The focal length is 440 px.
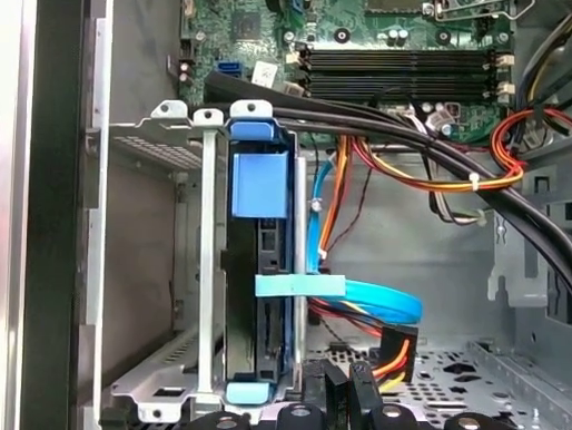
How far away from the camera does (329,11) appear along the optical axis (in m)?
0.323

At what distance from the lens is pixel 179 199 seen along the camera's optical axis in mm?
341

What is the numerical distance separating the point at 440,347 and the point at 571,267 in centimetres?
14.5

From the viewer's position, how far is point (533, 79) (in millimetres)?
300

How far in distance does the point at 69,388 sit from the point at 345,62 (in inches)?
10.13

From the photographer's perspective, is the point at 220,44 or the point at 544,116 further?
the point at 220,44

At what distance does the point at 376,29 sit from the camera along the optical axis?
0.319m

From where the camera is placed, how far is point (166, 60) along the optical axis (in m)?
0.306

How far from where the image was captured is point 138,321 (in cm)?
26.1

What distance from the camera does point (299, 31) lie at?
1.062 feet

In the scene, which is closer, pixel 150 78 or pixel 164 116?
pixel 164 116

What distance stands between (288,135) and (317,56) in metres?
0.150

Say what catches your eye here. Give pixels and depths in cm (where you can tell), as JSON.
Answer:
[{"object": "coloured cables", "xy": [385, 369]}, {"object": "disk", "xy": [257, 303], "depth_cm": 18.4}]

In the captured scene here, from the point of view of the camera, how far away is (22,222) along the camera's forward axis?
0.351 m

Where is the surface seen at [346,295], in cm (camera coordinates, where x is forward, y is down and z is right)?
(16.7, 3.1, 2.3)

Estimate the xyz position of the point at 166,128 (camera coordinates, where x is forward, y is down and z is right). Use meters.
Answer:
(0.199, -0.038, -0.053)

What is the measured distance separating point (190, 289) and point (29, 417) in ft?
0.565

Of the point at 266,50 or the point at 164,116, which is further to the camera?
the point at 266,50
